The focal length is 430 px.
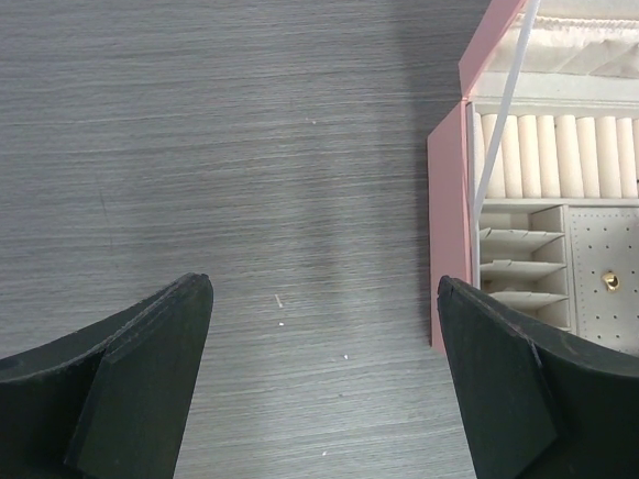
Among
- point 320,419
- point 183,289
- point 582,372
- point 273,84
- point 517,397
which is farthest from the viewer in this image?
point 273,84

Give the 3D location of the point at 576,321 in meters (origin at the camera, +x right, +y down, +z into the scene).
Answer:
(0.161, 0.051, 0.264)

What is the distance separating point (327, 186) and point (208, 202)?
0.093 m

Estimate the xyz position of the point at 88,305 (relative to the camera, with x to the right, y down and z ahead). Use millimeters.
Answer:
(-172, 50, 326)

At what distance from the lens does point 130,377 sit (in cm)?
9.0

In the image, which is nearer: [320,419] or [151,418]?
[151,418]

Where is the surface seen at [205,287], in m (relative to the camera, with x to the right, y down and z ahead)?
(-0.038, 0.016, 0.144)

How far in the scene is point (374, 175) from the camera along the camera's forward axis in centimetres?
34.6

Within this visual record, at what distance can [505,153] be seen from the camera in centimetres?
28.3

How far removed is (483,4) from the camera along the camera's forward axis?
1.193ft

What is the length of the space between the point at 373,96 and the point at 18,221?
291 millimetres

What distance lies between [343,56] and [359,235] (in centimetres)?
14.9

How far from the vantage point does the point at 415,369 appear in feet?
1.095

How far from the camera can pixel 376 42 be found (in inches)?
14.01

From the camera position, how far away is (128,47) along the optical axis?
1.130ft

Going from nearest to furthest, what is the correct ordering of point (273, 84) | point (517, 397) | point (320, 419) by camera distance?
point (517, 397)
point (320, 419)
point (273, 84)

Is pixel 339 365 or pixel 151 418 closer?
pixel 151 418

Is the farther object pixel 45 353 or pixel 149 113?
pixel 149 113

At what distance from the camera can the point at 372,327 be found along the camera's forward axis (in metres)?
0.335

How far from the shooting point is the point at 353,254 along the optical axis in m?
0.339

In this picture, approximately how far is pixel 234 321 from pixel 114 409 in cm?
24.9

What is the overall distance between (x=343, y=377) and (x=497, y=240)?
6.02 inches

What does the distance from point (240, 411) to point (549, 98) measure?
308 mm
